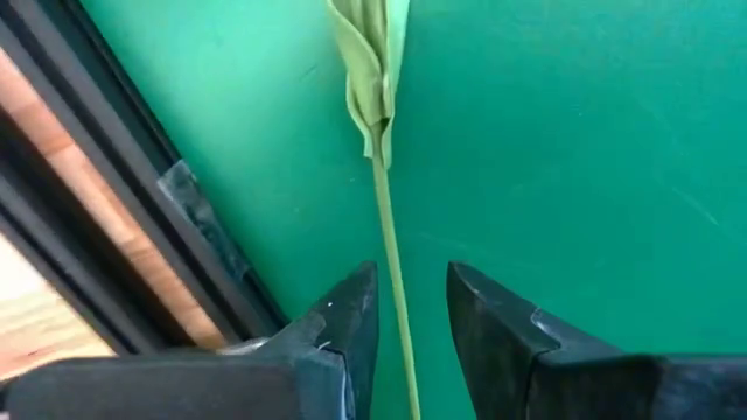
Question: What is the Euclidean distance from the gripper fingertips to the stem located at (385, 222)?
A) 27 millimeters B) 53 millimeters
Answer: B)

